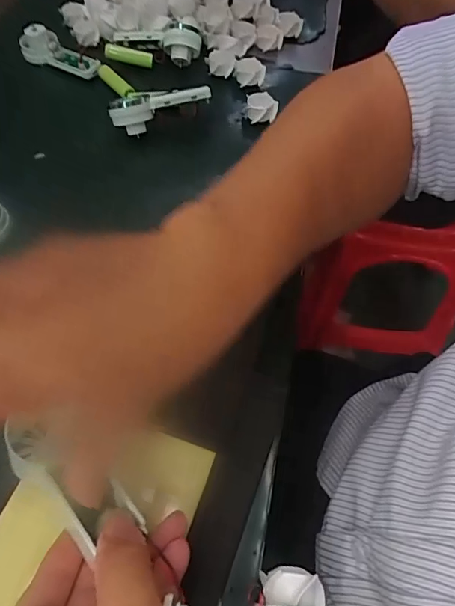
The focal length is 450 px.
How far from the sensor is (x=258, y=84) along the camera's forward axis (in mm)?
456

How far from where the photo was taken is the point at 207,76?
47.2 cm

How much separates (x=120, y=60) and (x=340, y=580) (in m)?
0.507

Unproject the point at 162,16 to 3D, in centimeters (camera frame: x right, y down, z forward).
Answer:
(-6.8, -29.6, 46.4)

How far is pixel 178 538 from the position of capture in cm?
21.6

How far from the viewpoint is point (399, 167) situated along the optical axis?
0.253 metres

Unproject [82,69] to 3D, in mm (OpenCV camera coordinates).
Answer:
(-148, -240, 461)

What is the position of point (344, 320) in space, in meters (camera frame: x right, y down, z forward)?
(0.323, 0.048, 1.238)

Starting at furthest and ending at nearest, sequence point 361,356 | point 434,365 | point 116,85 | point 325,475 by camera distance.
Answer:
1. point 361,356
2. point 116,85
3. point 325,475
4. point 434,365

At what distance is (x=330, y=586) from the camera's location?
11.46 inches

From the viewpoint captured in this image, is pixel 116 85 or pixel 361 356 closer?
pixel 116 85

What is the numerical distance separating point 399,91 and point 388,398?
0.960 ft

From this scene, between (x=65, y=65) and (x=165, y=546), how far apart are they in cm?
46.5

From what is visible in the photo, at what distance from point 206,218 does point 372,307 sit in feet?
3.518

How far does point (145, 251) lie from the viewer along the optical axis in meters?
0.194

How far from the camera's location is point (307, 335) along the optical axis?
3.331 ft

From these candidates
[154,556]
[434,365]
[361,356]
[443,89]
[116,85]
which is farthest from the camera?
[361,356]

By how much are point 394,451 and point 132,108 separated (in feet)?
1.146

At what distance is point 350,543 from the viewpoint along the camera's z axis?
0.288 m

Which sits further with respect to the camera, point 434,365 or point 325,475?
point 325,475

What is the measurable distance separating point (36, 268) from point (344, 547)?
0.842ft

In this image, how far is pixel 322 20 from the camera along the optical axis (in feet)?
1.734

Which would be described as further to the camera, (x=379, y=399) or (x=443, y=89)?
(x=379, y=399)
